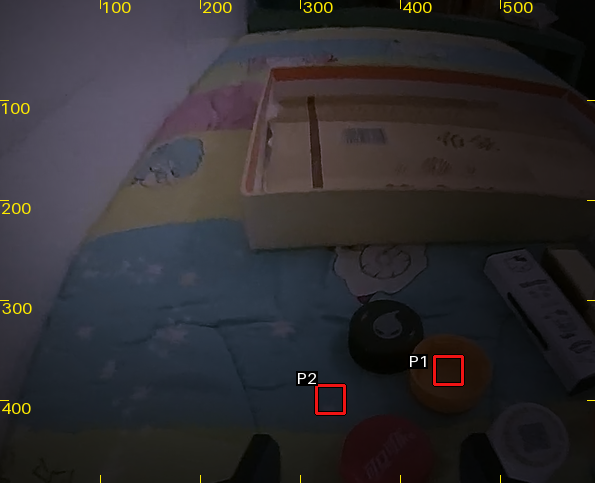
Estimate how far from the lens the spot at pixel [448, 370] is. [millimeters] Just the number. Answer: 147
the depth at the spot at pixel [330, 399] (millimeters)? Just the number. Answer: 148
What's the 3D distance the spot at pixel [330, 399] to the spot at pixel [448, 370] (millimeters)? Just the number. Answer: 45
